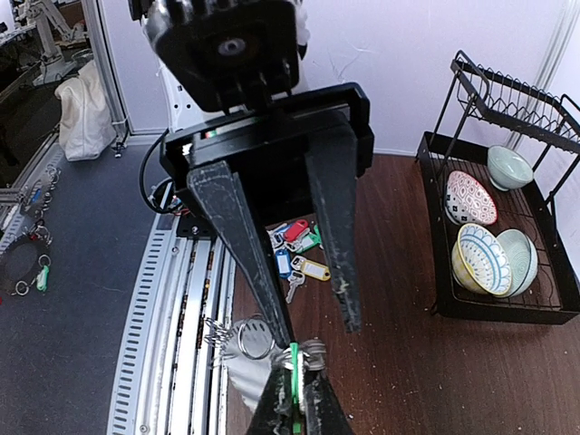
[request] depth of the spot at (178, 382)
Tell me briefly.
[reply] Its depth is about 0.335 meters.
[request] depth from camera for the spot at (119, 287)
Tell me briefly.
[reply] Maybe 0.412 meters.
[request] Give the depth of the spot at (368, 370) relative to the camera. Tell me briefly.
[reply] It's roughly 0.362 meters from the lens.
[request] Which one is closer up, the spot at (429, 229) or the spot at (253, 12)? Tell me briefly.
[reply] That would be the spot at (253, 12).
[request] If you measured straight from the spot at (429, 229) to the spot at (562, 225) with a ruler, what would you get? Tell me briefly.
[reply] I get 0.381 meters.
[request] Estimate the distance between the camera and the spot at (494, 397). Tell me briefly.
[reply] About 0.325 meters from the camera.
[request] Please determine how far apart the spot at (178, 382) and the spot at (494, 397) are. Tell me briefly.
[reply] Estimated: 0.440 meters.
[request] Estimate the camera's range to the spot at (562, 225). Tell me briefly.
[reply] Close to 0.528 meters.
